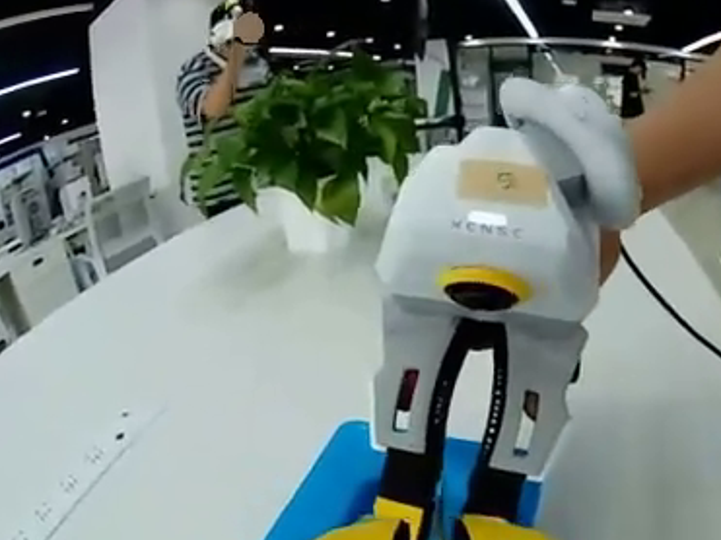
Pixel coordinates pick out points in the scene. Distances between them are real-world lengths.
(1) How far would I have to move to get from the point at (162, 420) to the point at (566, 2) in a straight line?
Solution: Approximately 581.8 centimeters.
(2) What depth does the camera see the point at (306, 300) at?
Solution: Approximately 53.6 centimeters.
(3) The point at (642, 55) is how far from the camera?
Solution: Approximately 426.7 centimeters.
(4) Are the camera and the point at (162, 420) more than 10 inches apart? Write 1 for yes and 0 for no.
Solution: 1
